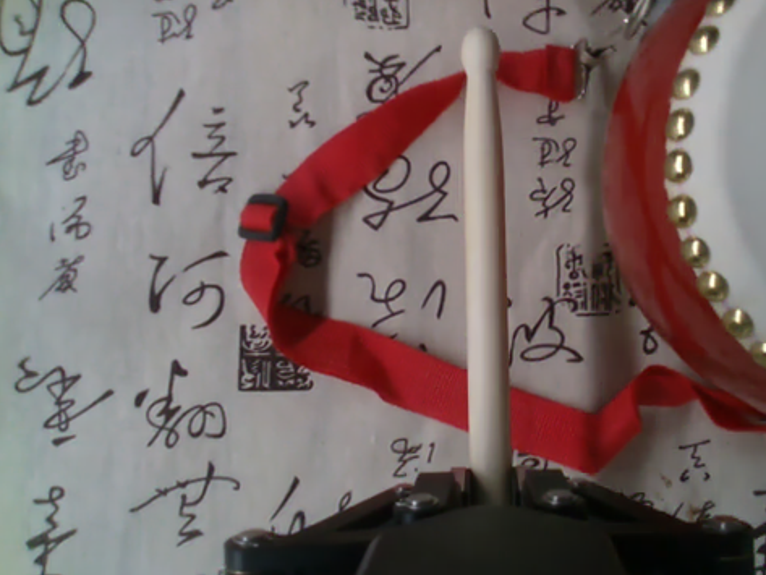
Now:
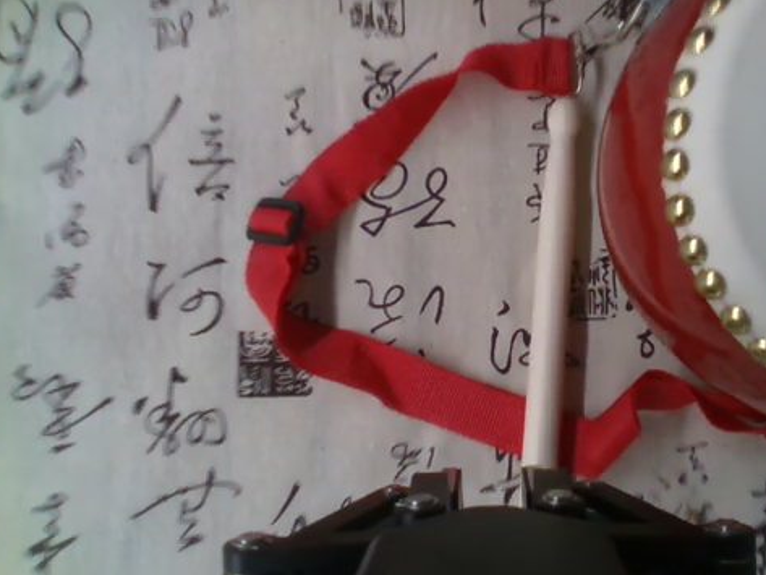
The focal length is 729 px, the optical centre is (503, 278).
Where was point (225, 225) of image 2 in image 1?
[227, 218]
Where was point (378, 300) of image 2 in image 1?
[379, 294]
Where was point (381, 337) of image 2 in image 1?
[383, 331]
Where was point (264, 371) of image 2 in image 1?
[265, 365]
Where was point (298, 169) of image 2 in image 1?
[297, 163]
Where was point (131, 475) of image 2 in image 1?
[133, 467]
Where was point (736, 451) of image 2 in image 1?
[738, 450]
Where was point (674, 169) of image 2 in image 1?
[677, 169]
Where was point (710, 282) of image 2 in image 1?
[712, 284]
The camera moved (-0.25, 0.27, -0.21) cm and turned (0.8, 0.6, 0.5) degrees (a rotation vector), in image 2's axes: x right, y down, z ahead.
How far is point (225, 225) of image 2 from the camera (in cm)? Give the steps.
Match in image 1: (227, 218)
Lens distortion: small
With the camera's turn undone = (227, 218) rotated by (-0.8, -0.6, -0.5) degrees = (218, 230)
Shift in x = 218 - 225 = -7 px, too small to triangulate
Depth ≈ 31.7 cm
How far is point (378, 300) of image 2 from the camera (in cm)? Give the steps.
Match in image 1: (379, 294)
Lens distortion: small
With the camera's turn undone = (379, 294) rotated by (-0.8, -0.6, -0.5) degrees = (371, 305)
Shift in x = 371 - 378 = -7 px, too small to triangulate
Depth ≈ 31.8 cm
